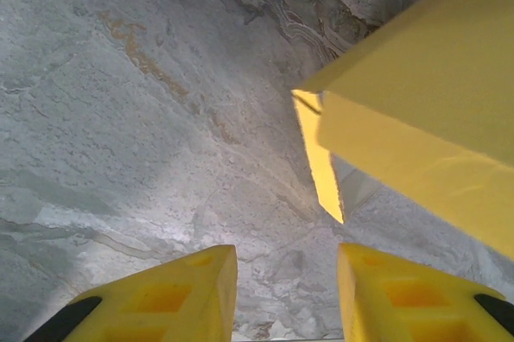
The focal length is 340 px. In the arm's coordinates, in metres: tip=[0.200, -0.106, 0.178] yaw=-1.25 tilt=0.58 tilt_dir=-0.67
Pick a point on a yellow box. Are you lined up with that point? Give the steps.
Yellow box: at (436, 108)
Going straight down, the gripper lands at: (171, 155)
Error right in the picture ≈ 0.089 m
Error up in the picture ≈ 0.038 m
Picture right, in the arm's axes = (cos(yaw), sin(yaw)) = (cos(-1.25), sin(-1.25)) = (0.315, -0.949)
Picture up, in the arm's axes = (-sin(yaw), cos(yaw)) = (0.949, 0.315)
Move = error right × picture right + error up × picture up = 0.089 × (0.315, -0.949) + 0.038 × (0.949, 0.315) = (0.064, -0.072) m
Target = tip + move = (0.200, -0.106) + (0.064, -0.072) = (0.264, -0.178) m
Length of the move = √(0.064² + (-0.072)²) = 0.096 m
Lined up (within 0.02 m)? 0.096 ≥ 0.02, so no
